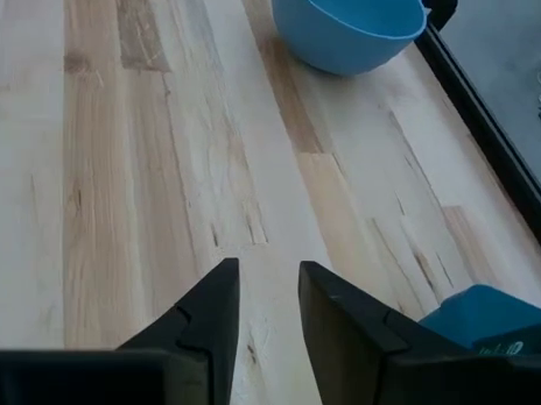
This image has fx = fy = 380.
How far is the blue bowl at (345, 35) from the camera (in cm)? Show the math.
Real span ≈ 11.6 cm
Edge pixels: (282, 37), (415, 37)
Span in pixels = 415 - 282 = 133 px
Depth = focal length × real span / span in pixels = 380 × 11.6 / 133 = 33.1 cm
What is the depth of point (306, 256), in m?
0.270
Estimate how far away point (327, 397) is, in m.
0.083
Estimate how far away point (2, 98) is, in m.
0.262
